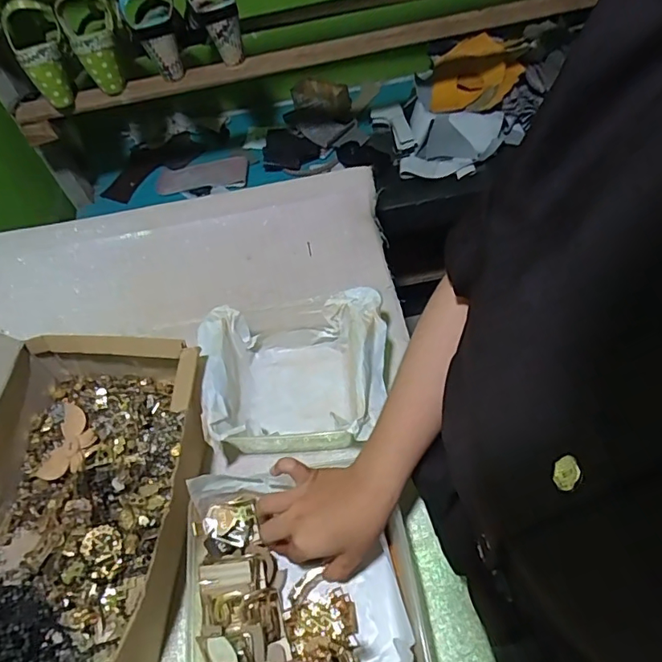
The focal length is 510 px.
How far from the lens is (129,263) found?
74.1 centimetres

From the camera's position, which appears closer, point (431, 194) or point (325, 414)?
point (325, 414)

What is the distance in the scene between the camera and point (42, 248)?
29.98 inches

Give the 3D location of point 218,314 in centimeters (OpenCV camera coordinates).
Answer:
(-13.1, -1.9, 59.0)

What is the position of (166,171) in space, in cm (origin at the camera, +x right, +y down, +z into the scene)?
(-34.4, -33.4, 106.0)

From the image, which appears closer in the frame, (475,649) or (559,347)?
(559,347)

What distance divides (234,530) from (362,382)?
0.189 metres

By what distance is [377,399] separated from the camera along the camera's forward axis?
0.533m

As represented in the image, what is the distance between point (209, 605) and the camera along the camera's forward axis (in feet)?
1.438

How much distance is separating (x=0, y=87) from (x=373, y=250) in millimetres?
644

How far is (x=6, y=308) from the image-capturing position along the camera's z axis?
0.708 m

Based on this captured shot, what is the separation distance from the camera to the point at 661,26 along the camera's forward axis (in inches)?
8.00

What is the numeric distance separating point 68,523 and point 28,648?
112 mm

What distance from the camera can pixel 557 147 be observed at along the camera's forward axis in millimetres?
243

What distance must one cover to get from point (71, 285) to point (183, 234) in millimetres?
173

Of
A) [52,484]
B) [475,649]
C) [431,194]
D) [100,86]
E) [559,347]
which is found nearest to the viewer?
[559,347]

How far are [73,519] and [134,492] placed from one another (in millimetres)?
71

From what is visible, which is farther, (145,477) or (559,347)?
(145,477)

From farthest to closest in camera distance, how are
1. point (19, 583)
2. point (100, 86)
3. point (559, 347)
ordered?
point (100, 86) > point (19, 583) > point (559, 347)

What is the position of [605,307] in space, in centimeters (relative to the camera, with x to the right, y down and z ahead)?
(11.8, -1.0, 21.8)

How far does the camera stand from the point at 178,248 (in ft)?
2.467

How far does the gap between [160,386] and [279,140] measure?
0.663 meters

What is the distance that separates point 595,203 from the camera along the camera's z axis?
0.732ft
